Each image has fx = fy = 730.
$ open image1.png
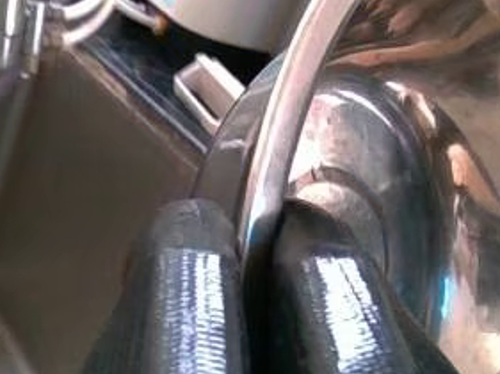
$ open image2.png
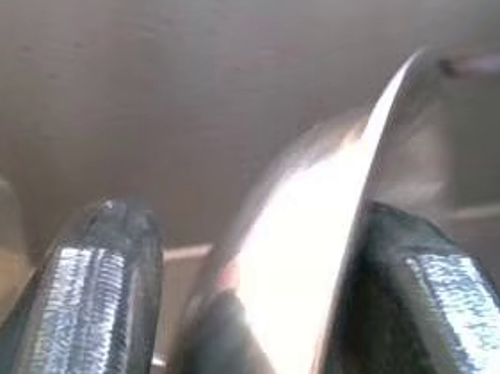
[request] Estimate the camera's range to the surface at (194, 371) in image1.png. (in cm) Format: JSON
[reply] {"answer_cm": 6.1}
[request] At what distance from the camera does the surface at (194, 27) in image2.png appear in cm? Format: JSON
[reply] {"answer_cm": 37.5}
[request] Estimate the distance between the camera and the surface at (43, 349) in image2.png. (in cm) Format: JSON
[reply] {"answer_cm": 6.2}
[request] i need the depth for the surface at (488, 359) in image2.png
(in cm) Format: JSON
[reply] {"answer_cm": 6.4}
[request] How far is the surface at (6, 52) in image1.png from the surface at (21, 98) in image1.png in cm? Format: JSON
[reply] {"answer_cm": 14.6}
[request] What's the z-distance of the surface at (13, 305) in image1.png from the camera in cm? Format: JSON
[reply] {"answer_cm": 49.7}
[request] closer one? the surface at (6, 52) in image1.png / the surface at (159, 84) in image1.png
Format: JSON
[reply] {"answer": "surface at (6, 52) in image1.png"}
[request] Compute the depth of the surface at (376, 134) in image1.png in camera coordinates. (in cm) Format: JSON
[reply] {"answer_cm": 17.6}
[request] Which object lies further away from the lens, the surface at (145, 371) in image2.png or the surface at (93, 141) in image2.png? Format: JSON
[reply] {"answer": "surface at (93, 141) in image2.png"}
